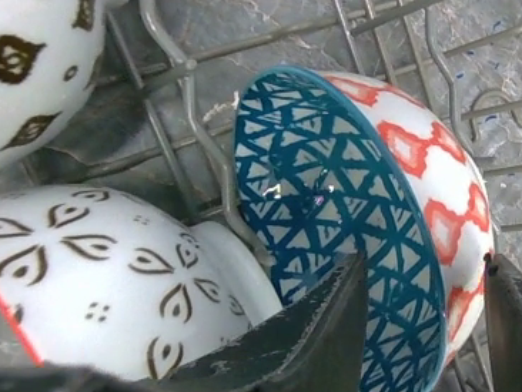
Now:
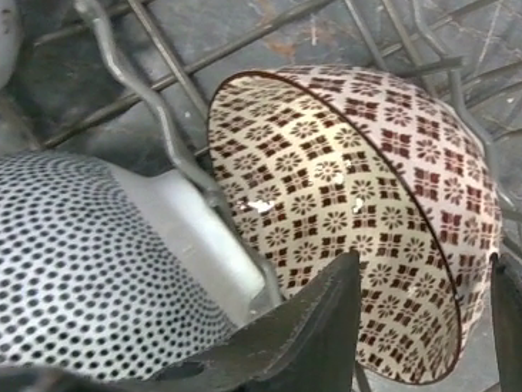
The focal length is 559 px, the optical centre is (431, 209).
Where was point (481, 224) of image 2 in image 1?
moved
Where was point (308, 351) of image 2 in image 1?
on the gripper
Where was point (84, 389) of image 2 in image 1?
on the gripper
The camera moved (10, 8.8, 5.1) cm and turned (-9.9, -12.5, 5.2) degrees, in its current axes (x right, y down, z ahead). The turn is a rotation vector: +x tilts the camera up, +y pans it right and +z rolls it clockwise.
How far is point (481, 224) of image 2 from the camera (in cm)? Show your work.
Same point in image 1: it moved, so can't triangulate
Depth ≈ 15.8 cm
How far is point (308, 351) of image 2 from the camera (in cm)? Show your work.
Same point in image 1: it moves with the camera, so can't triangulate
Depth ≈ 8.4 cm
